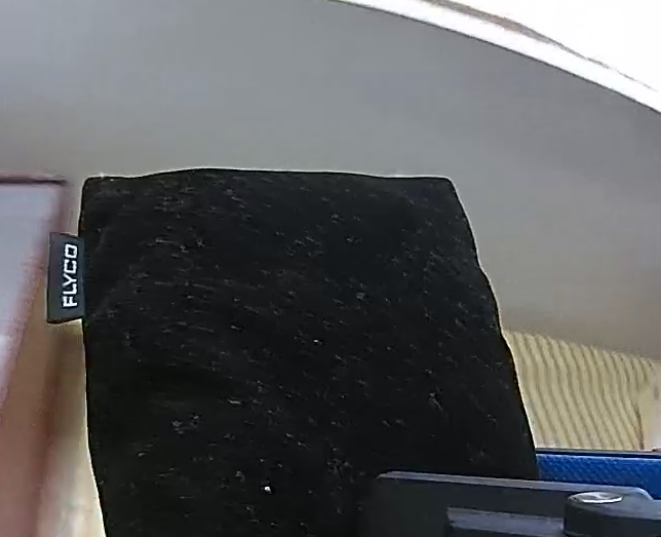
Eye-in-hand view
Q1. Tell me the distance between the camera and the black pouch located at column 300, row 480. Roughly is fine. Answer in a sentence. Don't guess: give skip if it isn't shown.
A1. The black pouch located at column 300, row 480 has a depth from the camera of 107 mm.

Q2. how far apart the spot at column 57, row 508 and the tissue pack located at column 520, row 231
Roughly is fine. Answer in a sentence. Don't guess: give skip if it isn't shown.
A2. skip

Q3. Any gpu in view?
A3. no

